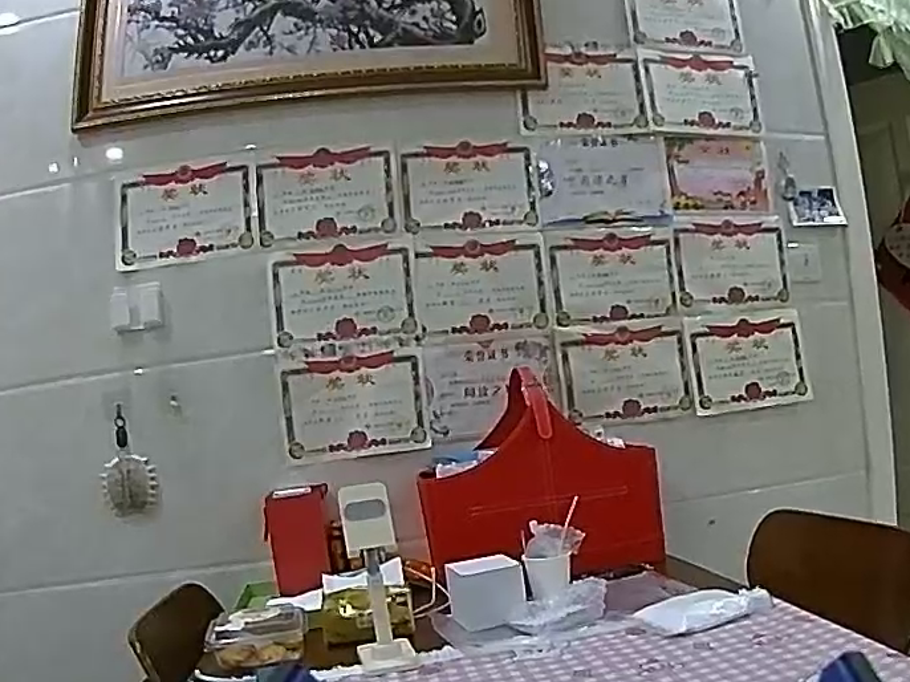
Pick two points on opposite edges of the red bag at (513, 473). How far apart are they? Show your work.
Physical size ≈ 43.2 cm
Opposite edges: (415, 478), (659, 468)
Size in the image = √((659 − 415)² + (478 − 468)²) = 244 px
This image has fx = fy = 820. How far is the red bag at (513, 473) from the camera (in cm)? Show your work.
Depth = focal length × physical size / size in the image = 820 × 43.2 / 244 = 145.2 cm
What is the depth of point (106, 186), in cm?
137.2
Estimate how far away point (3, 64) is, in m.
1.28
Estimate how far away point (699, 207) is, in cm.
169.8
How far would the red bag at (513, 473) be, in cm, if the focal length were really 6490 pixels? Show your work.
Depth = focal length × physical size / size in the image = 6490 × 43.2 / 244 = 1149.0 cm
